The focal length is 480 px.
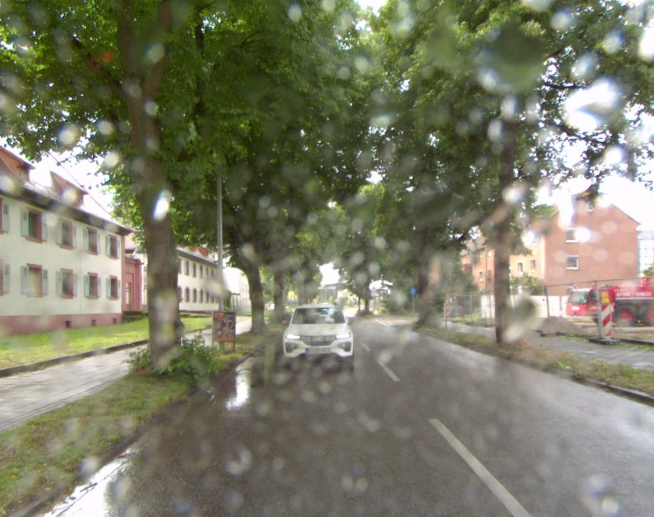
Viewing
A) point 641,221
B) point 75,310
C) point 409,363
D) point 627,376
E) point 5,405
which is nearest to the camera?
point 5,405

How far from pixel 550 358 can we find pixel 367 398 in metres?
6.77

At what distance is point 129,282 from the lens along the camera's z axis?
127 ft

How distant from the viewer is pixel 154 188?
26.6ft

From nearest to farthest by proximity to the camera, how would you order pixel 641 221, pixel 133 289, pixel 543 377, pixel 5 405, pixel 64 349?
pixel 5 405
pixel 543 377
pixel 64 349
pixel 133 289
pixel 641 221

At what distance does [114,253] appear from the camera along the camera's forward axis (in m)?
35.5

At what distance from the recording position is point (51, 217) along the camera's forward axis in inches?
1072

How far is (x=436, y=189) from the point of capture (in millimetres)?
24230

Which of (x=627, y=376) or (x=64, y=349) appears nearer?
(x=627, y=376)

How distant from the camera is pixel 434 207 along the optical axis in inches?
954

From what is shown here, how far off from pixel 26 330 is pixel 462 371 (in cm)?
2255

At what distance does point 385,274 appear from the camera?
6167cm

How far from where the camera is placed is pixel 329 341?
10538 mm

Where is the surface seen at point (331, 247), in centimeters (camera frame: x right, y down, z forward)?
(44, -108, 5497)

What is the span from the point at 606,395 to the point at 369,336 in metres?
13.9

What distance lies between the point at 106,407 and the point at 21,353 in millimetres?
7959

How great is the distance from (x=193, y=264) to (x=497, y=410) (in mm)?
51636

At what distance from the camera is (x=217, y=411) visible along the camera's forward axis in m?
7.29

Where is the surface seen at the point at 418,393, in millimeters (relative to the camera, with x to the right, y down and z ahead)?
(1602, 2391, 8327)

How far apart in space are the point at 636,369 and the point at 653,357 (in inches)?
89.7

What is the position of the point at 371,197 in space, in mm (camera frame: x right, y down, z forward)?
(5510, -7334, 61274)

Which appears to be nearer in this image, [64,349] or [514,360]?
[514,360]

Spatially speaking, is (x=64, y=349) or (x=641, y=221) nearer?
(x=64, y=349)
